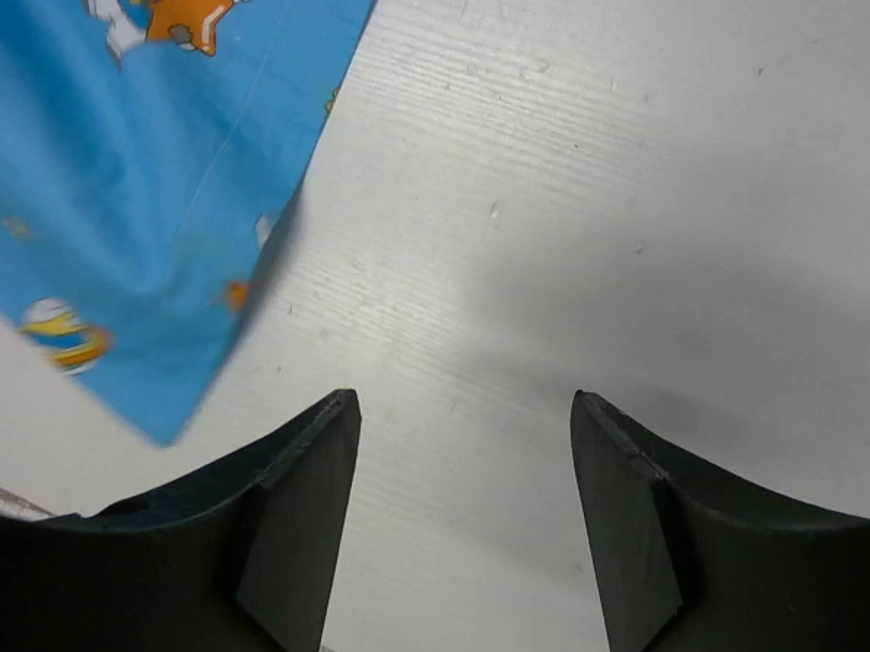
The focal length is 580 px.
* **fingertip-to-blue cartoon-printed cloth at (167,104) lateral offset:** 12 cm left
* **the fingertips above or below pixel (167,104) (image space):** below
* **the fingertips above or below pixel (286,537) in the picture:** above
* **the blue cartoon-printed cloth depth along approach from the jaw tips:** 13 cm
